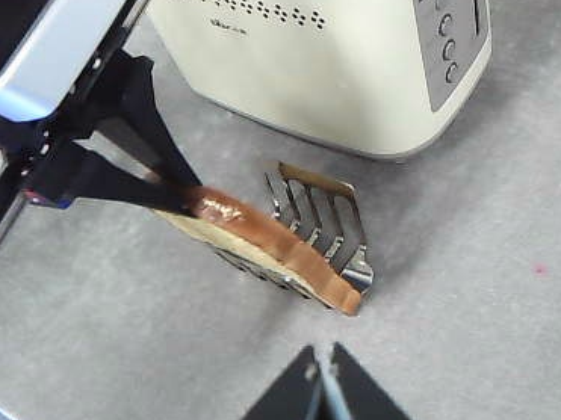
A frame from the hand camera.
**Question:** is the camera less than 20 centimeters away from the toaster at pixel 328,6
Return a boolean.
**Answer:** False

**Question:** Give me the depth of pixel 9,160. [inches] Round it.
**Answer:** 12

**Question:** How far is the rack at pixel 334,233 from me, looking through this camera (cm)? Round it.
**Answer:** 49

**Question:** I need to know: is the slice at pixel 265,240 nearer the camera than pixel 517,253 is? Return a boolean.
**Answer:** True

